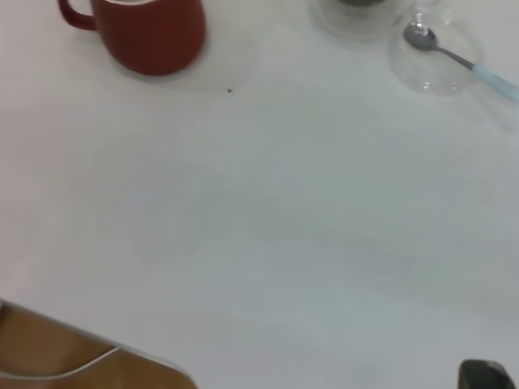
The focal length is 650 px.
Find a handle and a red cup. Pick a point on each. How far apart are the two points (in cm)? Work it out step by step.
Handle: at (500, 84), depth ≈ 58.2 cm
Red cup: at (149, 19), depth ≈ 52.0 cm
Gap across the image ≈ 29.8 cm
Depth gap = 58.2 - 52.0 = 6.2 cm
Straight-line distance = √(gap across the image² + depth gap²) = √(29.8² + 6.2²) = 30.4 cm
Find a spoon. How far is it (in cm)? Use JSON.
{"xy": [419, 35], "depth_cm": 60.2}
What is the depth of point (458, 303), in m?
0.494
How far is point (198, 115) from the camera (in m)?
0.560
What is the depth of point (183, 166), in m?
0.539
